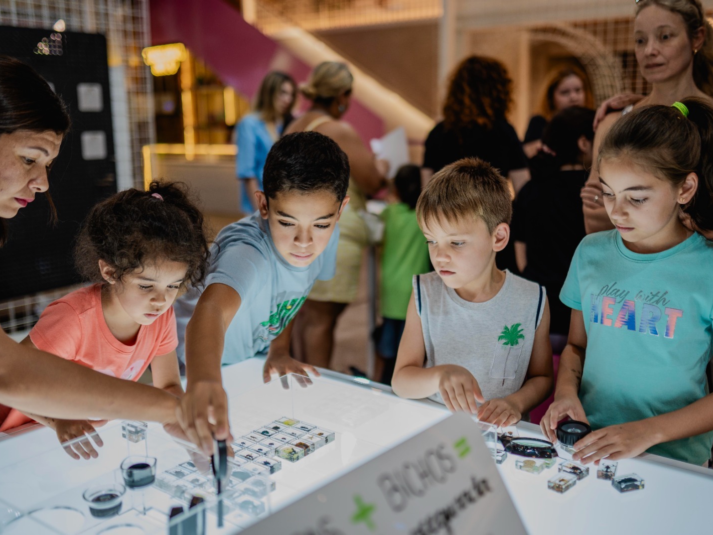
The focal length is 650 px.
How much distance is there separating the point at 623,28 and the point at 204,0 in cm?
457

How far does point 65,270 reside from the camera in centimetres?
346

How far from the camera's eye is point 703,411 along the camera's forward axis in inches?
45.1

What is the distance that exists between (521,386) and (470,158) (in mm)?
534

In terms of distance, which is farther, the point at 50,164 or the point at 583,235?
the point at 583,235

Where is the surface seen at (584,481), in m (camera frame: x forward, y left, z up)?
(0.94, -0.33, -0.31)

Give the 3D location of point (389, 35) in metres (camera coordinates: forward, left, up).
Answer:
(6.96, -0.36, 2.50)

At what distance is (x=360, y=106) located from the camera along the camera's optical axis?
667cm

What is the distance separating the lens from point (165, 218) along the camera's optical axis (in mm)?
1254

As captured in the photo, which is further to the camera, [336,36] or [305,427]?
[336,36]

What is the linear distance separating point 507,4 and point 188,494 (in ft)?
12.9

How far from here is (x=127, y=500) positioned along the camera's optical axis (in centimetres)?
87

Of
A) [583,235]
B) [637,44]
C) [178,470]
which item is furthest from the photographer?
[583,235]

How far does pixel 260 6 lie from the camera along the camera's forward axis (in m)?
7.62

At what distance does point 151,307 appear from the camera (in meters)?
1.23

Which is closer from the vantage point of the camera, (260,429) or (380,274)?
(260,429)

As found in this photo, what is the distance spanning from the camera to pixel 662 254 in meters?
1.24

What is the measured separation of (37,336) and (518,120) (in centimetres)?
428

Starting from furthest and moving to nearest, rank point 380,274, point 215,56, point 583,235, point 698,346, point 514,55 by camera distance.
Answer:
1. point 215,56
2. point 514,55
3. point 380,274
4. point 583,235
5. point 698,346

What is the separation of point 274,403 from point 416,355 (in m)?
0.37

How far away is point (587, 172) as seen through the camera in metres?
2.14

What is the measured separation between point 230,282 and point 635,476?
80 cm

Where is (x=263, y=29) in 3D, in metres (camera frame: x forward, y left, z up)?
(7.68, 1.11, 2.82)
